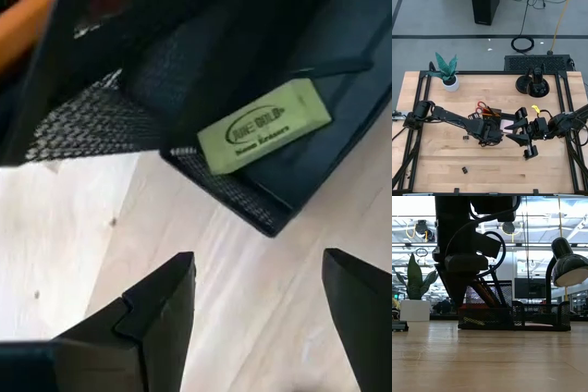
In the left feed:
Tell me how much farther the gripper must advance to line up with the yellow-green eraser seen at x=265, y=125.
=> approximately 4.1 cm
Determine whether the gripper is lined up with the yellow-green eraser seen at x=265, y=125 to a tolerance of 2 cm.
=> nope
